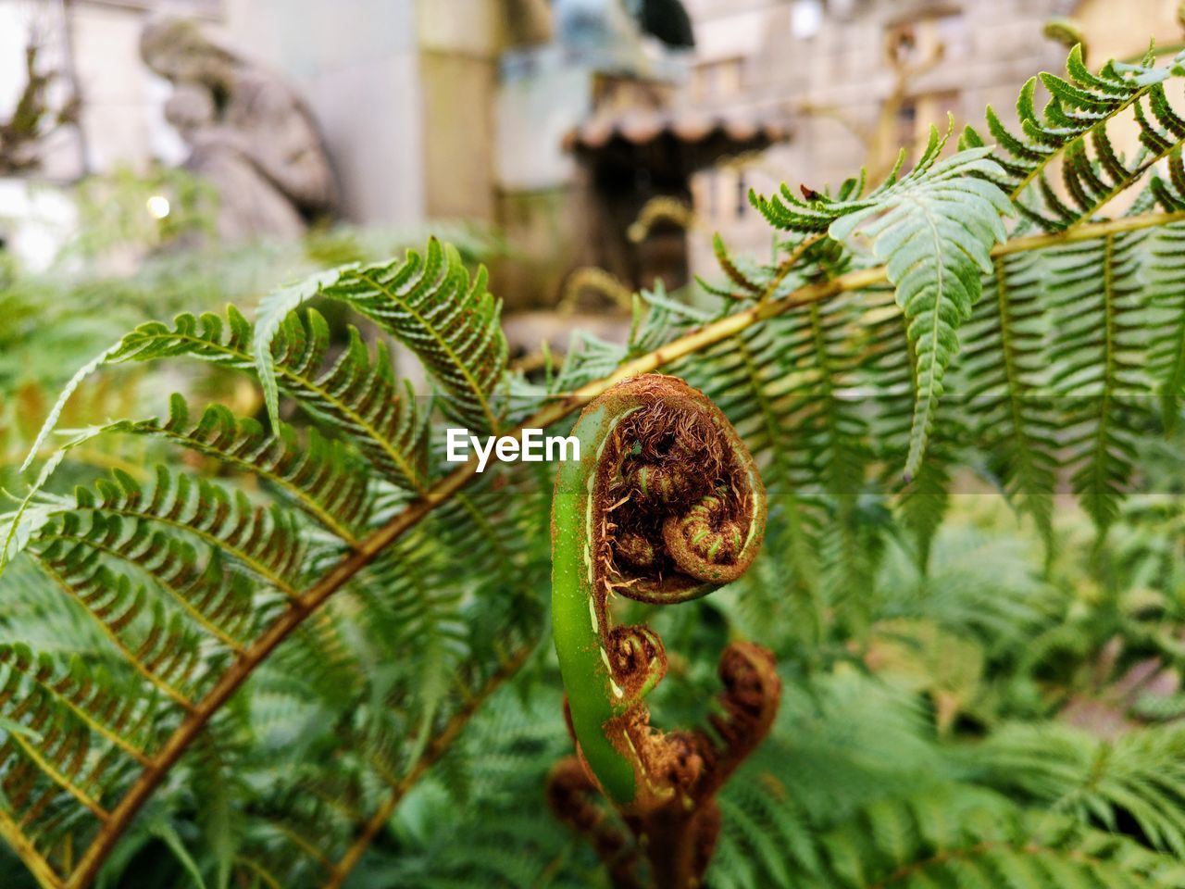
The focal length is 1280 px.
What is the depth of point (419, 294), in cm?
46.5
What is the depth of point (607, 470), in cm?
38.2
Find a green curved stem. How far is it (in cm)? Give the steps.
Position in the image: (642, 549)
Edge pixels: (613, 801), (667, 378)
Apparent size = √((667 - 613)² + (801 - 378)²) = 426 px
Real size ≈ 12.8 cm
Distance = focal length · real size / apparent size = 1280 · 12.8 / 426 = 38.5 cm
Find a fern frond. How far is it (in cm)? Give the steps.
Position in the image: (921, 254)
Edge pixels: (916, 472), (930, 131)
Apparent size = √((930 - 916)² + (472 - 131)²) = 341 px
Real size ≈ 10.3 cm
Distance = focal length · real size / apparent size = 1280 · 10.3 / 341 = 38.7 cm
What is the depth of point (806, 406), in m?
0.570
